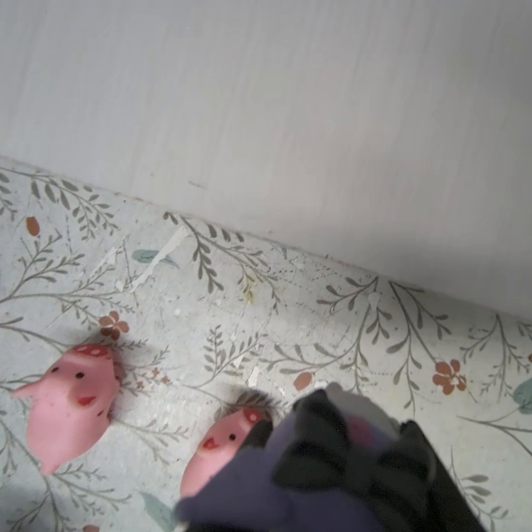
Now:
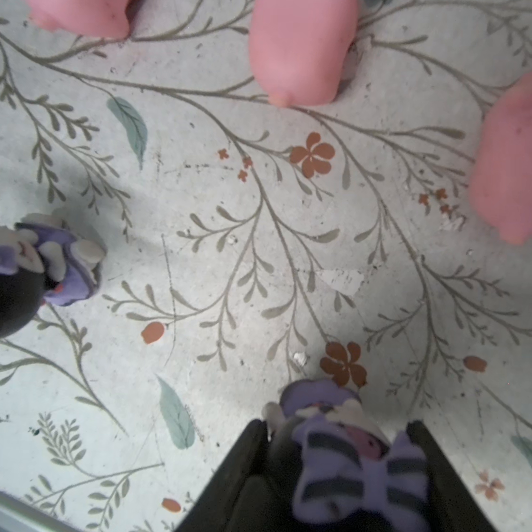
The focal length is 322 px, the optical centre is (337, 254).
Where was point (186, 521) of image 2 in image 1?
on the gripper
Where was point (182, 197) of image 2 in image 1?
out of view
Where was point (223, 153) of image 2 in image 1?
out of view
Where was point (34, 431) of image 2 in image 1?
out of view
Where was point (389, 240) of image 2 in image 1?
[17, 453]
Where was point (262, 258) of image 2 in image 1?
out of view
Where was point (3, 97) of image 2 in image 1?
out of view
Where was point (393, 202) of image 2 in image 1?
[16, 427]
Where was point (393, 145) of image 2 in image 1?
[10, 389]
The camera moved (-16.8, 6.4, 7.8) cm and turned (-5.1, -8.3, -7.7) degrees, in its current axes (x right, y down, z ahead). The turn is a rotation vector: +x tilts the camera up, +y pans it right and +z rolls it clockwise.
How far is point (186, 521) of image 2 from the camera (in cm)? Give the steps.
Same point in image 1: it moves with the camera, so can't triangulate
Depth ≈ 6.1 cm
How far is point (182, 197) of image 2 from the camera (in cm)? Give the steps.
Same point in image 1: out of view, so can't triangulate
Depth ≈ 12.4 cm
